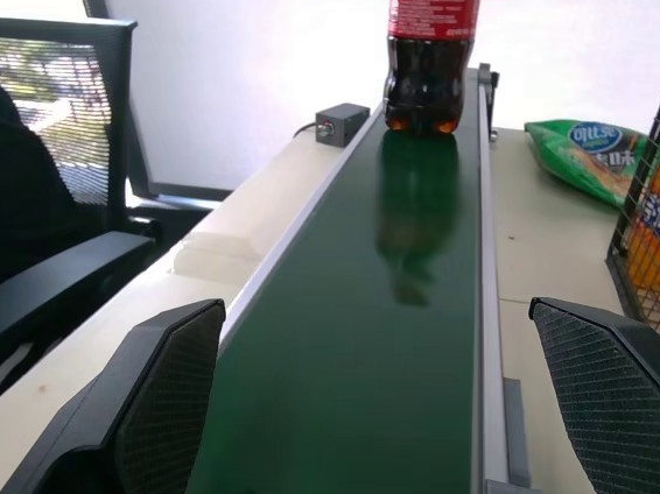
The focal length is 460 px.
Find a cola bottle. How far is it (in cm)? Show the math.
Pixel: (432, 56)
Edges: (388, 56), (467, 61)
Apparent size = √((467 - 388)² + (61 - 56)²) = 79 px
Real size ≈ 5.4 cm
Depth = focal length · real size / apparent size = 460 · 5.4 / 79 = 31.4 cm
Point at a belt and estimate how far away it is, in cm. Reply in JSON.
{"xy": [360, 337], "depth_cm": 15.0}
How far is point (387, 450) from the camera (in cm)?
11.6
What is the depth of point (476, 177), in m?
0.278
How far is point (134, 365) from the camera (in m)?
0.068
